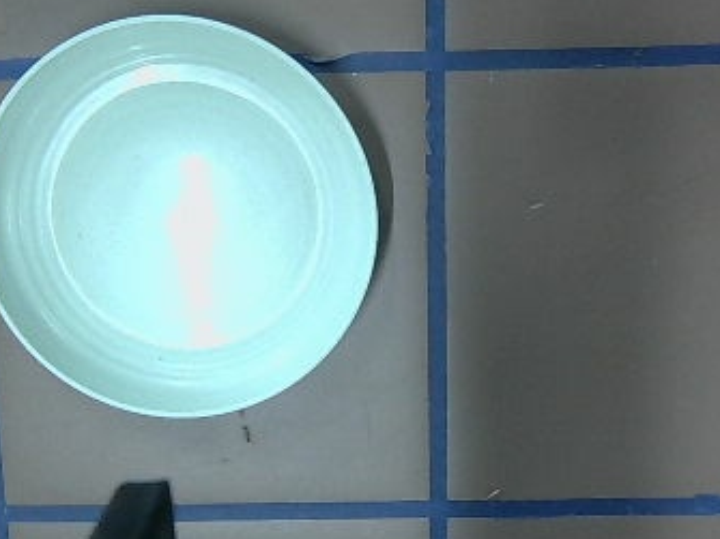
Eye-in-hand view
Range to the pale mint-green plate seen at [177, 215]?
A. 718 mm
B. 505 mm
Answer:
B
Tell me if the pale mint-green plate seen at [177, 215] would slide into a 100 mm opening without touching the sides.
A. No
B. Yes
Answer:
A
